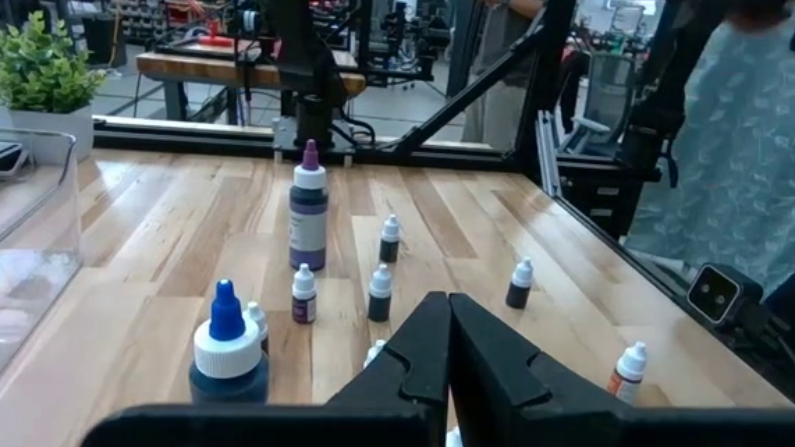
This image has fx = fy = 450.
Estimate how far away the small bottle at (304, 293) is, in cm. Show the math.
Actual span ≈ 4.9 cm
Endpoints: (304, 263), (304, 323)
Apparent span = 323 - 263 = 60 px
Depth = focal length · actual span / apparent span = 450 · 4.9 / 60 = 36.8 cm
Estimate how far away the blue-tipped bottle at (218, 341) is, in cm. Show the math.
Actual span ≈ 2.6 cm
Endpoints: (194, 341), (259, 341)
Apparent span = 259 - 194 = 65 px
Depth = focal length · actual span / apparent span = 450 · 2.6 / 65 = 18.0 cm
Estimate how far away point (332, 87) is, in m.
0.663
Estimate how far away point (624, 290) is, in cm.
47.1
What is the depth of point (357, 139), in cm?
74.7
